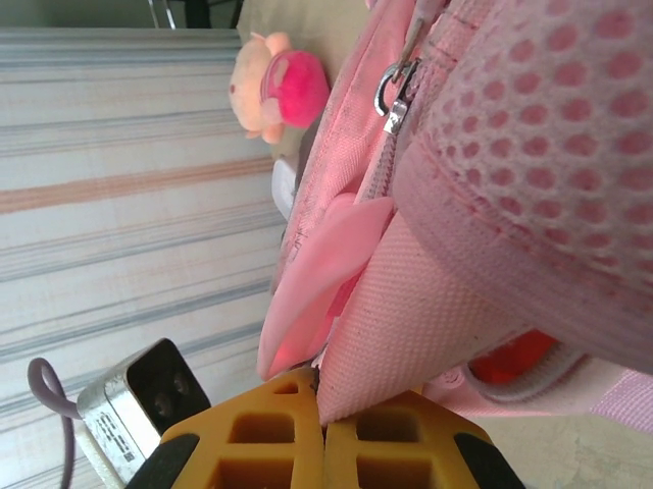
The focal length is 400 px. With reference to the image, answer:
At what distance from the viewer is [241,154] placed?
752 mm

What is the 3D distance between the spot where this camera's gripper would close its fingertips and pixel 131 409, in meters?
0.09

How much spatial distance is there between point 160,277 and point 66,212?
0.18 meters

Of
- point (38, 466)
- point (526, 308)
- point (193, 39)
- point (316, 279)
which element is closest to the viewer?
point (526, 308)

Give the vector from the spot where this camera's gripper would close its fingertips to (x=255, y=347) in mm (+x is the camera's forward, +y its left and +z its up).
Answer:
(619, 122, -154)

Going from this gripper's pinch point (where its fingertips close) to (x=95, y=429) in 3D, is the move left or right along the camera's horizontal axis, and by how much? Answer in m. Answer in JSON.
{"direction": "left", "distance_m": 0.087}

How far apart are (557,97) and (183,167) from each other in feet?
2.40

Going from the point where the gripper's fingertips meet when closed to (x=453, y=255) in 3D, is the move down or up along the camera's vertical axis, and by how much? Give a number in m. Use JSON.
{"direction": "up", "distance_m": 0.032}

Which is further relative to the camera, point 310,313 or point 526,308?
point 310,313

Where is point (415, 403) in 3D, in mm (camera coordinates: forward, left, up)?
(72, -17, -29)

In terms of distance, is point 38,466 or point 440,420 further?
point 38,466

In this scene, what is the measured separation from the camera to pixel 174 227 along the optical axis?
69.2cm

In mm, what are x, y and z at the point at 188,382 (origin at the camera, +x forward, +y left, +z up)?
(180, 61, -63)

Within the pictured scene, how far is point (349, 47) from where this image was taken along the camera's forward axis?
16.84 inches

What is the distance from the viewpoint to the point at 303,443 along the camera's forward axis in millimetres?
60

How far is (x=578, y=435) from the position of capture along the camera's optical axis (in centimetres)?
28.2

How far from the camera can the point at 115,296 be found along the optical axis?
2.107 feet

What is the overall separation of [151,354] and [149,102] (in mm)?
653

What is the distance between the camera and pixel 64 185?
25.03 inches

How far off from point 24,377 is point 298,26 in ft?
2.06

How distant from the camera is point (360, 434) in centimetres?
7.0

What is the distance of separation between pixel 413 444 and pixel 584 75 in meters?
0.05

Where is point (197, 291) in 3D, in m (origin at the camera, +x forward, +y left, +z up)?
(0.691, 0.218, -0.086)

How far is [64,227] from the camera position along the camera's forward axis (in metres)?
0.63

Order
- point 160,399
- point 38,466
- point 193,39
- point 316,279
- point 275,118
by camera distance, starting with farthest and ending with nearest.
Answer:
1. point 193,39
2. point 38,466
3. point 275,118
4. point 160,399
5. point 316,279

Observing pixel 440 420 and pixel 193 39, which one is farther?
pixel 193 39

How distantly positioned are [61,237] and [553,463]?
27.23 inches
